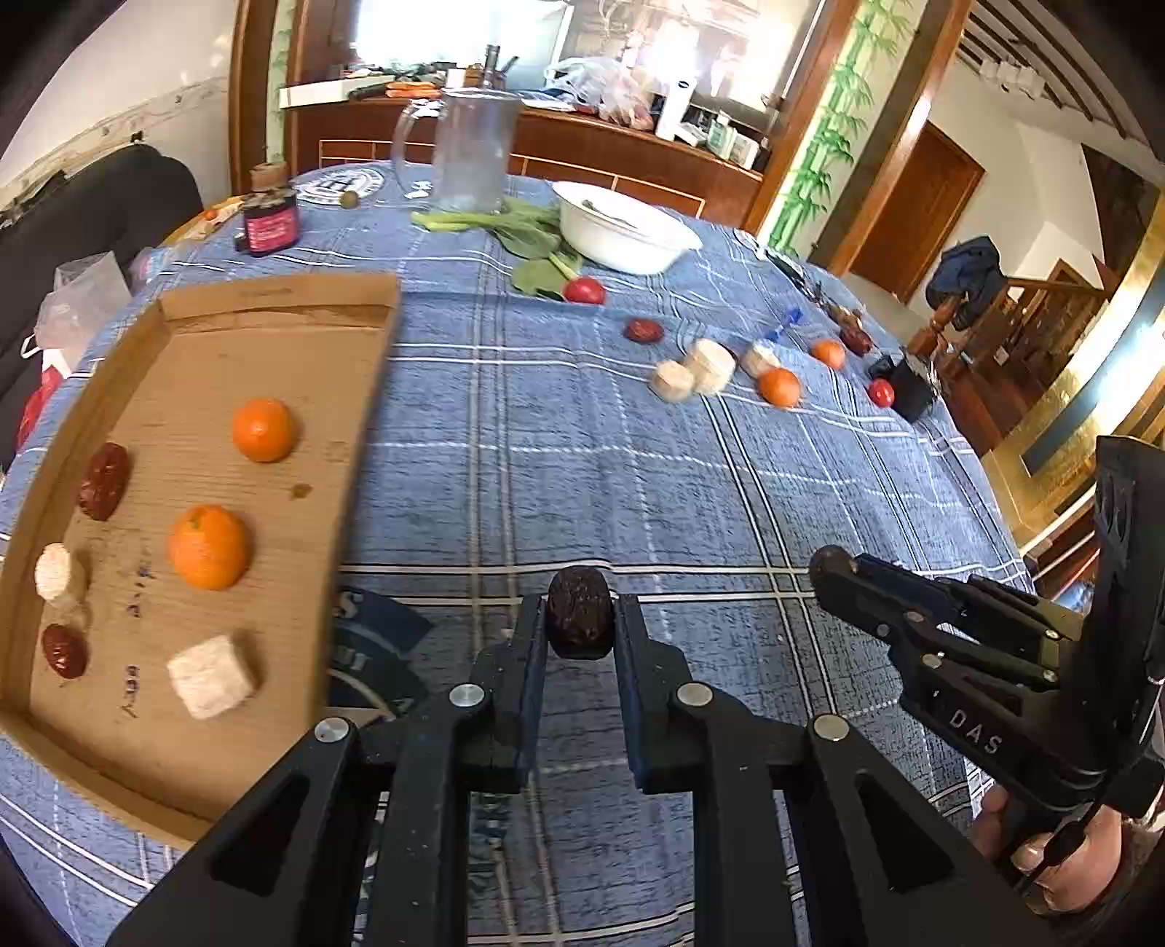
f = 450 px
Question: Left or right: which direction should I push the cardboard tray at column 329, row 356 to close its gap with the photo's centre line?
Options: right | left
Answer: right

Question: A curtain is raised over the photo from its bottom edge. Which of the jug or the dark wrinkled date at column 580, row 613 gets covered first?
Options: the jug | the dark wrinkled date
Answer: the dark wrinkled date

